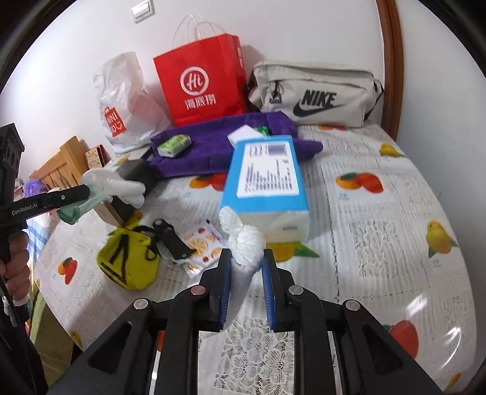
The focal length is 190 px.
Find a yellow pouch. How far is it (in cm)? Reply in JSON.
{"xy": [129, 258], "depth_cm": 18.4}
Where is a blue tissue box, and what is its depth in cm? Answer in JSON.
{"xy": [264, 188], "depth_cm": 19.3}
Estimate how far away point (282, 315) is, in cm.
6.5
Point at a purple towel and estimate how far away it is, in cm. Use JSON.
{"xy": [210, 154], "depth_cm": 31.0}
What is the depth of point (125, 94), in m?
0.379
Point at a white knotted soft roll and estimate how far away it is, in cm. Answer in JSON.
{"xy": [247, 240], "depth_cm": 11.2}
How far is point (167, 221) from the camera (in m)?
0.264
